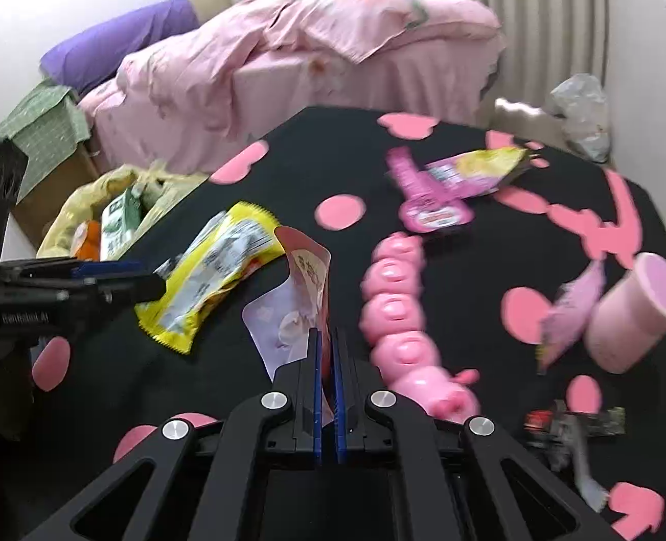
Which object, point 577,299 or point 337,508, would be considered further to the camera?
point 577,299

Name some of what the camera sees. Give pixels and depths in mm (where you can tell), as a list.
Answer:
- pink bed [312, 54]: 461 mm
- pink toy chain [404, 325]
- pink cup [639, 325]
- small purple wrapper [573, 315]: 143 mm
- pale purple plastic pouch [294, 310]: 147 mm

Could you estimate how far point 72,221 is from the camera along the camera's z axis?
0.353m

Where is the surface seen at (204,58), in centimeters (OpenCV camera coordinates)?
(-27.6, -45.7, 52.9)

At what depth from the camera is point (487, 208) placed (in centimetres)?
24.7

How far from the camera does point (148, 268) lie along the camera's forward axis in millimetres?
228

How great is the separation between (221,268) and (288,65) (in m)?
0.463

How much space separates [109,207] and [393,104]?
46.9cm

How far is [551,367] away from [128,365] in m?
0.269

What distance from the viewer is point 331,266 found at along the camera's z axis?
21.8 centimetres

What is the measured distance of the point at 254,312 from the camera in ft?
0.531

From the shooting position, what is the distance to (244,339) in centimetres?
18.4

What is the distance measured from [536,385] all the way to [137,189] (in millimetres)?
502

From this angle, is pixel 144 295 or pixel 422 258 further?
pixel 422 258

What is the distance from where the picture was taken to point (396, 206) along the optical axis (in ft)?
0.834

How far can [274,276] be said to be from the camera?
0.216m

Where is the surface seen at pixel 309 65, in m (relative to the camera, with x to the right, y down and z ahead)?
(-0.038, -0.352, 0.462)

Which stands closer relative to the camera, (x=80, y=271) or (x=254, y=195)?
(x=80, y=271)
